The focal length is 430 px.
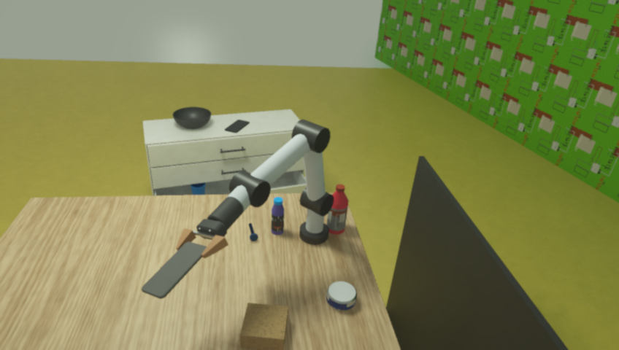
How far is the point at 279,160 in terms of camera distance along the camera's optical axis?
46.24 inches

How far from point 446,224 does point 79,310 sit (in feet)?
3.747

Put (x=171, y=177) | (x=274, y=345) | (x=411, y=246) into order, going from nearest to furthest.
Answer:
(x=274, y=345) → (x=411, y=246) → (x=171, y=177)

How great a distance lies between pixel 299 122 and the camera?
4.028 feet

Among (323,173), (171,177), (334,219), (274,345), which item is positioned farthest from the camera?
(171,177)

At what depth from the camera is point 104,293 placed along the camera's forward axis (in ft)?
3.944

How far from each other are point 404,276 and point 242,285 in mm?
871

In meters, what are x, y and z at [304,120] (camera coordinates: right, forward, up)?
(-0.016, 1.237, 0.156)

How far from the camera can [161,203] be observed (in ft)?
5.217

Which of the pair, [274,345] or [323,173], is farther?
[323,173]

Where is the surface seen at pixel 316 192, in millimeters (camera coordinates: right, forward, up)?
(22, 1341, -53)

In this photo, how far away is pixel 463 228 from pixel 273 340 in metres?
0.690

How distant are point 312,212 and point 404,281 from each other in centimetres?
71.9

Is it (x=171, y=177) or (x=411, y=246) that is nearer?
(x=411, y=246)

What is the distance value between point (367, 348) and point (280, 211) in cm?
51.7

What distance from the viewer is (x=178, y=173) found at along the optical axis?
2.224 meters

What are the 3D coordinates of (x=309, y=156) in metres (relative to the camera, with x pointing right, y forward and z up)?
(0.001, 1.251, 0.054)

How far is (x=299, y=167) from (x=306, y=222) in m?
1.054

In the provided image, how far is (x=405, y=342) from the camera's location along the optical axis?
1873mm

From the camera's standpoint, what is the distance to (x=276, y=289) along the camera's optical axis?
1255mm

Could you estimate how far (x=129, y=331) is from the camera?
3.608ft

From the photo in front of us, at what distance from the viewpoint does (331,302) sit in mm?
1199
